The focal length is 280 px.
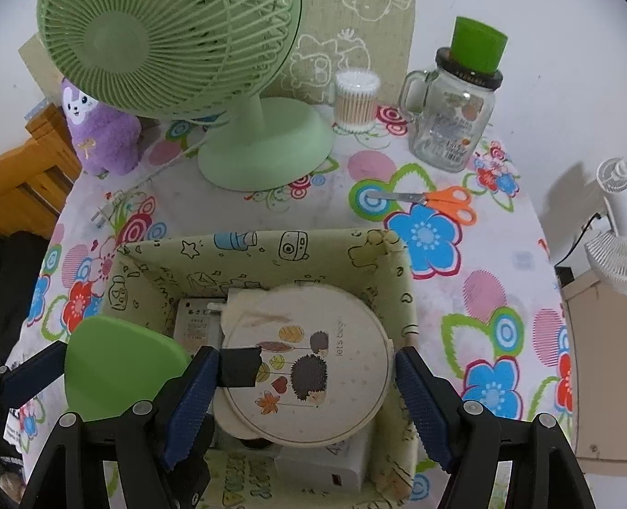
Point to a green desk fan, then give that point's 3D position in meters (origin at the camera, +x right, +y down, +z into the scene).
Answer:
(201, 58), at (-0.066, -0.121, 0.130)

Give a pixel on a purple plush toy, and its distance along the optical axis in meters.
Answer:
[96,130], 0.276 meters

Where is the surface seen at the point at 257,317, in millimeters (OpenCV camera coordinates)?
(-24, 27, 118)

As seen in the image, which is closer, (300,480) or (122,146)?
(300,480)

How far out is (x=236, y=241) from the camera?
16.4 centimetres

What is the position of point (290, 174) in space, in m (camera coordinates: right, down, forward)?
(-0.026, -0.092, 0.311)

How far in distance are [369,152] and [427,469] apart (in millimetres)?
348

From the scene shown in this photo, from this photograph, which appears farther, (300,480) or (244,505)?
(300,480)

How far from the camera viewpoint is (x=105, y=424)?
5.7cm

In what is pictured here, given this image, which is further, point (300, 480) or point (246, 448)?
point (246, 448)

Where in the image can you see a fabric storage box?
[264, 252]

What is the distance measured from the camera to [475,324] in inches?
9.05

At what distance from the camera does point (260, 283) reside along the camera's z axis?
0.663ft

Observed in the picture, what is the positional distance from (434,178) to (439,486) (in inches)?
13.04

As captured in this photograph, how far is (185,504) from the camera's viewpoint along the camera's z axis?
0.055m

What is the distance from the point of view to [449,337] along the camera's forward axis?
226 millimetres

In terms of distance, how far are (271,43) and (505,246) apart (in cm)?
30.0

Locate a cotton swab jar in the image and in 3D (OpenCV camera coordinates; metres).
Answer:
[355, 99], at (0.051, -0.190, 0.302)

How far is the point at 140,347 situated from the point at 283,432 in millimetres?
73

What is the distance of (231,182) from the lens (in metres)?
0.311

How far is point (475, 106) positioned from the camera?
0.222 metres
